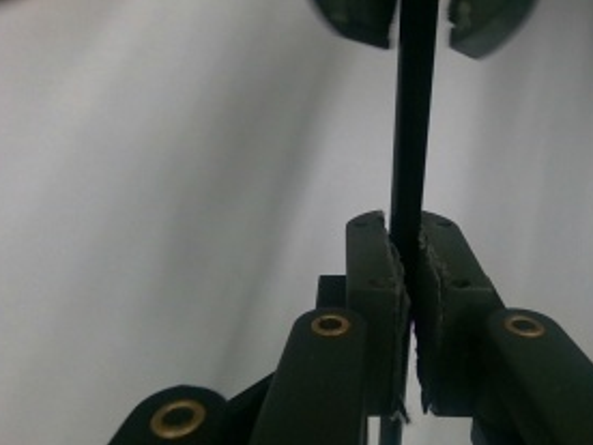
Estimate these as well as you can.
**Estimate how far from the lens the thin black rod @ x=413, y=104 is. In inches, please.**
3.0 inches

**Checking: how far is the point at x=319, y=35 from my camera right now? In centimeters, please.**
22.9 centimeters

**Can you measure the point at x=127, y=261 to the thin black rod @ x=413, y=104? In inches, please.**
5.8 inches

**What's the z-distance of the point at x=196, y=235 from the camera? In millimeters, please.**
194 millimeters

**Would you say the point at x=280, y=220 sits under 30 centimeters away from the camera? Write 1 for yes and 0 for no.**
1

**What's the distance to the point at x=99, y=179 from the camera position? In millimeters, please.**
207 millimeters

